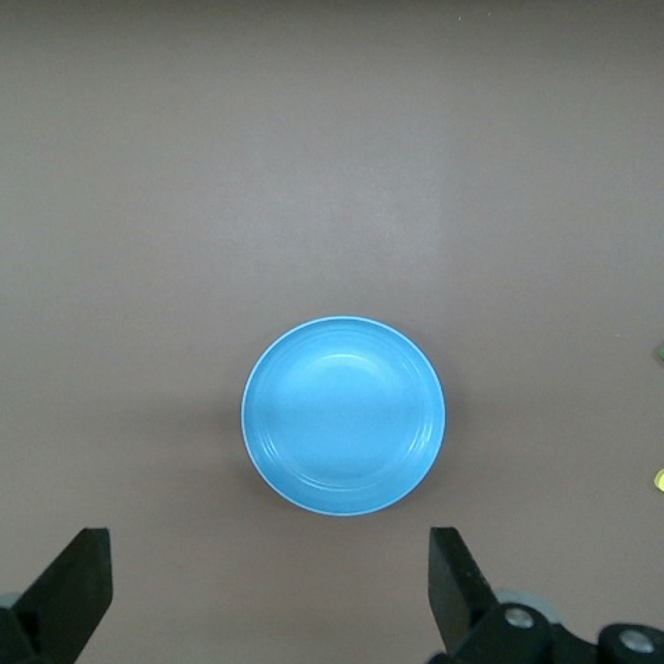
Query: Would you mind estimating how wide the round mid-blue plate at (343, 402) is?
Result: 7.7 inches.
